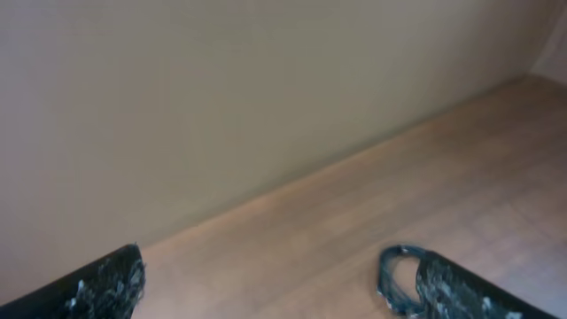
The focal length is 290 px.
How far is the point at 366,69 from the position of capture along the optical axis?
0.613 m

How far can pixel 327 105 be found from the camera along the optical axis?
62.8cm

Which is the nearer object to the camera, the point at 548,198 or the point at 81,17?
the point at 81,17

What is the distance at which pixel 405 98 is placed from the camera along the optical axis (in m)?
0.724

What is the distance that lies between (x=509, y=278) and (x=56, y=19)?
78.0 centimetres

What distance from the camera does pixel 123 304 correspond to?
0.277ft

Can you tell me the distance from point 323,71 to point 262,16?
0.169 metres

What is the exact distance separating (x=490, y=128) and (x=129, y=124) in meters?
0.836

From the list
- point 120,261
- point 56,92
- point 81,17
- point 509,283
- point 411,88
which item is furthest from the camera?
point 411,88

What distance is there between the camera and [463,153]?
697 mm

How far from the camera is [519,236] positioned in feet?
1.762

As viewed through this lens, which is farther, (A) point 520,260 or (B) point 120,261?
(A) point 520,260

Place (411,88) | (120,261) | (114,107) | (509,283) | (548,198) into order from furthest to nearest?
1. (411,88)
2. (548,198)
3. (509,283)
4. (114,107)
5. (120,261)

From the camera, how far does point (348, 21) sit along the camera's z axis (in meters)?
0.525

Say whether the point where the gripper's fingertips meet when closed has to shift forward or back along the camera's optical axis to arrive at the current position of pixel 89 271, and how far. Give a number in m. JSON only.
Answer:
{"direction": "back", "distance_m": 0.024}

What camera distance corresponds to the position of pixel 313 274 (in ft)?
1.788

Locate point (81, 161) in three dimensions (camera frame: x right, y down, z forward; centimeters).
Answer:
(-33.5, 0.2, 47.0)

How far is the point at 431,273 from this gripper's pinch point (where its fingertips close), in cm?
4.7

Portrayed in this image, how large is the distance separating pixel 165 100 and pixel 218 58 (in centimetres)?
11.1

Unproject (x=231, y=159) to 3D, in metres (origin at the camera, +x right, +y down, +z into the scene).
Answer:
(-0.110, -0.001, 0.606)

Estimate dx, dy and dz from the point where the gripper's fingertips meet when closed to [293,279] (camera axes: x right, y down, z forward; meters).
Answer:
(0.019, 0.193, 0.448)

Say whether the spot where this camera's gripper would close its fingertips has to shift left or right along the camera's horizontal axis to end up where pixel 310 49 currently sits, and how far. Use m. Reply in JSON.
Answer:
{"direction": "right", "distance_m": 0.050}

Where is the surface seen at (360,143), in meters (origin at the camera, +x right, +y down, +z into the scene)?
(0.201, -0.045, 0.757)

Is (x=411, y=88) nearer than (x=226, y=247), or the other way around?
(x=226, y=247)

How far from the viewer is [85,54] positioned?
1.257 feet

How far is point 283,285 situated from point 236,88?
1.229ft

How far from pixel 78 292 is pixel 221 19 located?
441mm
